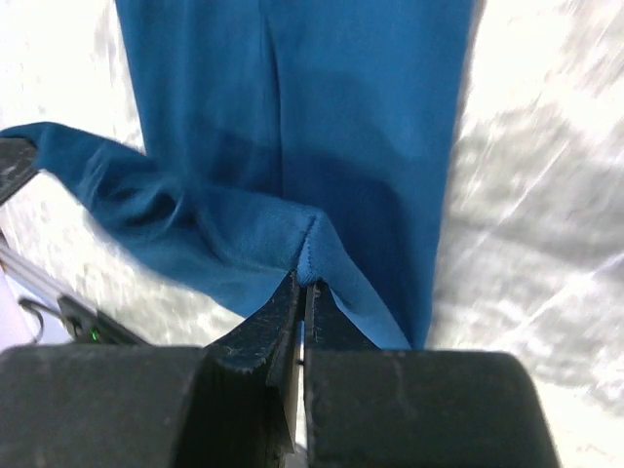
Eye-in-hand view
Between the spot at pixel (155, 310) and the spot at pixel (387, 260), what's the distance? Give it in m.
0.283 meters.
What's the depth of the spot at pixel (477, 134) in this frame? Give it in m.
0.151 meters.
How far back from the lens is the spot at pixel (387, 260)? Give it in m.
0.191 meters.
